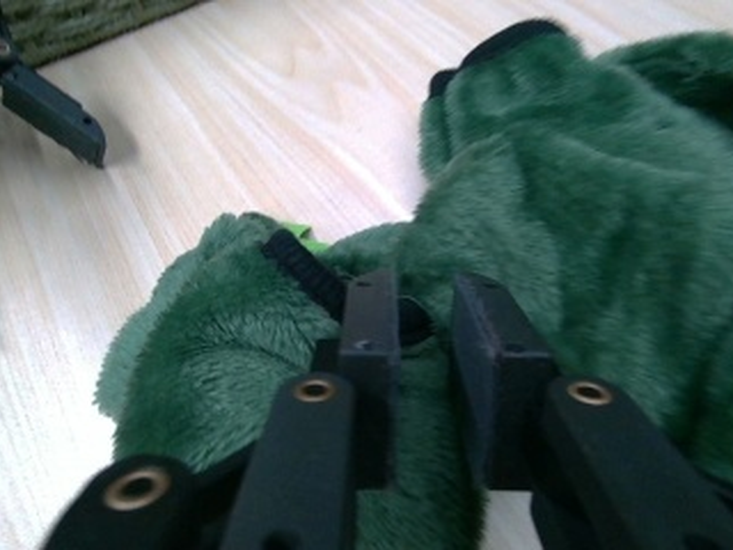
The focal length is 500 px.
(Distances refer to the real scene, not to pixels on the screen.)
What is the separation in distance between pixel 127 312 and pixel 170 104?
0.363 ft

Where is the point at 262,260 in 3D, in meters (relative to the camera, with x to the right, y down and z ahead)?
(-0.022, -0.003, 0.106)

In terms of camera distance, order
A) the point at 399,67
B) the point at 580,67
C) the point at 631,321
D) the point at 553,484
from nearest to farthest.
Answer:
the point at 553,484 < the point at 631,321 < the point at 580,67 < the point at 399,67

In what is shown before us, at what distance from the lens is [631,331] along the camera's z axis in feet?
0.373

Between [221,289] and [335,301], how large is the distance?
24 millimetres

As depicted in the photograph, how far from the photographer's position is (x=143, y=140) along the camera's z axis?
0.221m

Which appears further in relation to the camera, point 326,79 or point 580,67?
point 326,79

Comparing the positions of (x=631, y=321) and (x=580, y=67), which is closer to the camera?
(x=631, y=321)

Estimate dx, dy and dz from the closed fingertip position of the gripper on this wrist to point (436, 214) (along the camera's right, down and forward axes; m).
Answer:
(0.008, -0.022, 0.015)

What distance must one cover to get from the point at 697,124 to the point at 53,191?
239 mm

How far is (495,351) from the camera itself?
71 millimetres

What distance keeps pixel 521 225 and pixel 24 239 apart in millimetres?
189

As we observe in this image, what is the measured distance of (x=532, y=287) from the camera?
0.120 meters

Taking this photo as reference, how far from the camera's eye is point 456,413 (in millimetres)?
87

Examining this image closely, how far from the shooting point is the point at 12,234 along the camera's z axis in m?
0.200

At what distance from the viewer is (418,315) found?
0.096 meters

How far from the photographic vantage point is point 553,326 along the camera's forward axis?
118 millimetres

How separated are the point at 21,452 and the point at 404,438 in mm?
132

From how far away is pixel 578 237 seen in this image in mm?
123

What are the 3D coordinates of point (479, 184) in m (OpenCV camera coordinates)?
(0.030, -0.024, 0.130)

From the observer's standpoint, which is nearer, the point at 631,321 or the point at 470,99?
the point at 631,321

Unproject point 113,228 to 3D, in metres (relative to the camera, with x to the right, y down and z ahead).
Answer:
(-0.099, -0.018, 0.195)

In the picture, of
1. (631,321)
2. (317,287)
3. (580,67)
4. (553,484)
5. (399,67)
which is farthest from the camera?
(399,67)

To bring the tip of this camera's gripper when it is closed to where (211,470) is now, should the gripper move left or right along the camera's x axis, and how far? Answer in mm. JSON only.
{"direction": "left", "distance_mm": 29}

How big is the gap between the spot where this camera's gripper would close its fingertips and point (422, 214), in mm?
27

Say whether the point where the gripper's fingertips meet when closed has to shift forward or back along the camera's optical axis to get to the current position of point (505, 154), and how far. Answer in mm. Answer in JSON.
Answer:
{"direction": "forward", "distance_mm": 25}

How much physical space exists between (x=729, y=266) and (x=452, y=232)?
60 millimetres
